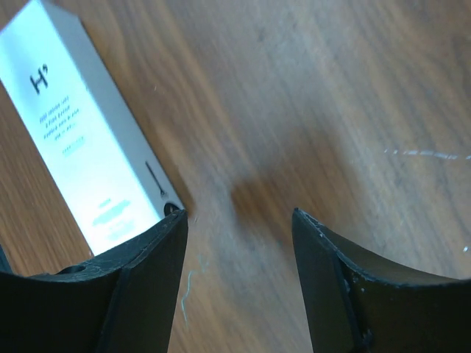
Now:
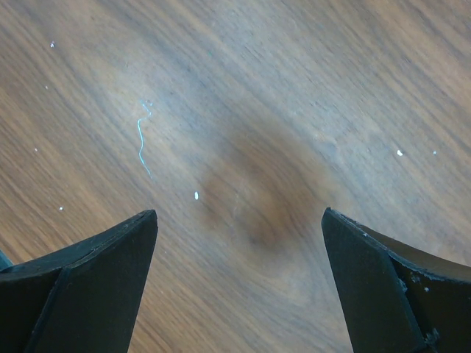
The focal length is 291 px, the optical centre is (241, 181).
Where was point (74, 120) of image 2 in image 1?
hidden
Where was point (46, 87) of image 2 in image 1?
hidden
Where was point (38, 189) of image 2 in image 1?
hidden
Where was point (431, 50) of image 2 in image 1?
out of view
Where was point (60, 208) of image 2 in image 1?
hidden
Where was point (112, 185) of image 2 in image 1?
hidden
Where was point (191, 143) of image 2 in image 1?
[233, 313]
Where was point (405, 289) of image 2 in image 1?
on the gripper
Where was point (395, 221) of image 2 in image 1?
out of view
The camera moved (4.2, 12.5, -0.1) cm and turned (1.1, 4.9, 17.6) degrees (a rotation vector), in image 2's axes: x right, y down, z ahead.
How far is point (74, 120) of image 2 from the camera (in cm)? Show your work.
Same point in image 1: hidden, so can't triangulate
Depth by eye ~ 21.4 cm
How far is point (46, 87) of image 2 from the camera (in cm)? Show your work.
Same point in image 1: hidden, so can't triangulate
Depth by eye ~ 21.3 cm
